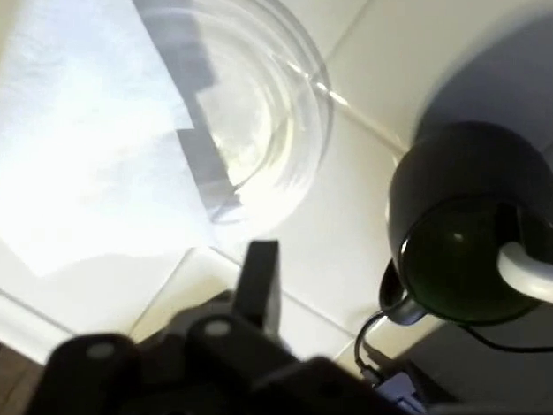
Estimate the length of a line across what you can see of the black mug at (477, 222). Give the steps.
True size ≈ 11.9 cm
Opposite edges: (468, 324), (487, 123)
Size in pixels = sqrt((487 - 468)^2 + (324 - 123)^2) = 202 px
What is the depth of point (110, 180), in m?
0.458
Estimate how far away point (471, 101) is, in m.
0.419
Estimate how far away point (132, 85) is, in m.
0.410
